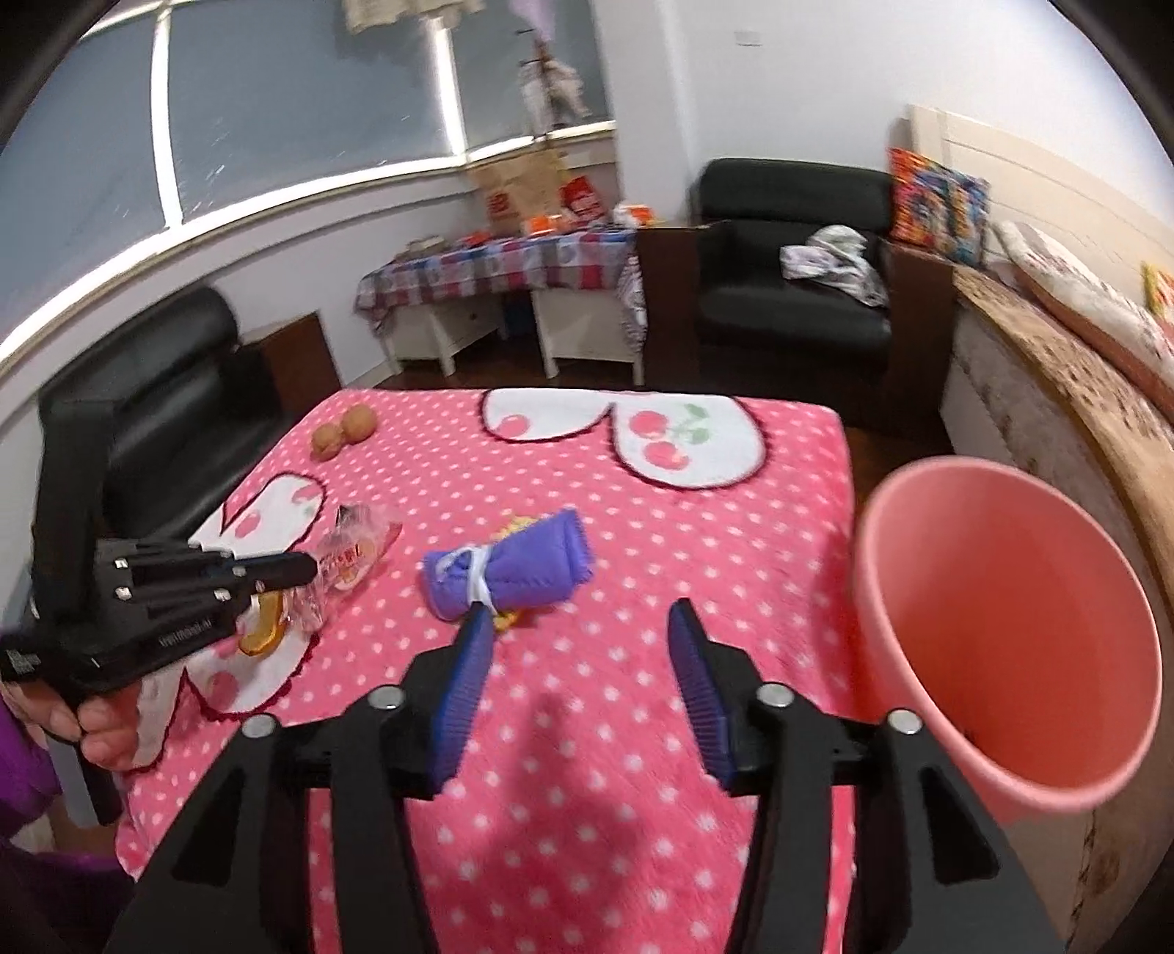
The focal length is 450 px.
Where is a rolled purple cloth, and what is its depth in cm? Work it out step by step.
Location: (514, 569)
Endpoints: (497, 541), (520, 610)
Apparent span = √((520 − 497)² + (610 − 541)²) = 73 px
True span ≈ 3.4 cm
Depth = focal length × true span ÷ apparent span = 450 × 3.4 ÷ 73 = 21.0 cm
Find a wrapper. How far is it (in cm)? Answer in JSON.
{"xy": [353, 555], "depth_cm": 22.6}
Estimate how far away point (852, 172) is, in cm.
107.3
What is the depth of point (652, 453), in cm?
31.5
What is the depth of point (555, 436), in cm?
35.0
